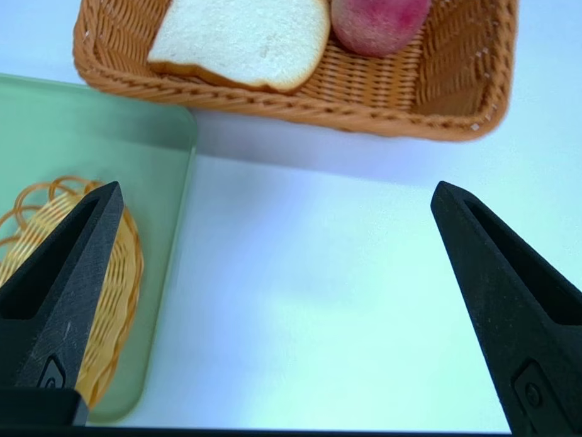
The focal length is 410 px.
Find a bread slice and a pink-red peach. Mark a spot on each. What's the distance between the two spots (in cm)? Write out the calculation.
Bread slice: pixel (244, 31), depth ≈ 33.1 cm
Pink-red peach: pixel (380, 11), depth ≈ 29.2 cm
Offset across the image ≈ 9.8 cm
Depth offset = 33.1 − 29.2 = 3.9 cm
Distance = √(offset across the image² + depth offset²) = √(9.8² + 3.9²) = 10.5 cm
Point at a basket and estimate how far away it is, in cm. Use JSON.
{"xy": [428, 92], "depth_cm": 32.9}
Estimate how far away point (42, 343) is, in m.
0.070
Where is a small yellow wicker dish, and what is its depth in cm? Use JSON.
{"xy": [112, 322], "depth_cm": 30.0}
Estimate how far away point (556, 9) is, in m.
0.365
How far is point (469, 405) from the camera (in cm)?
30.5
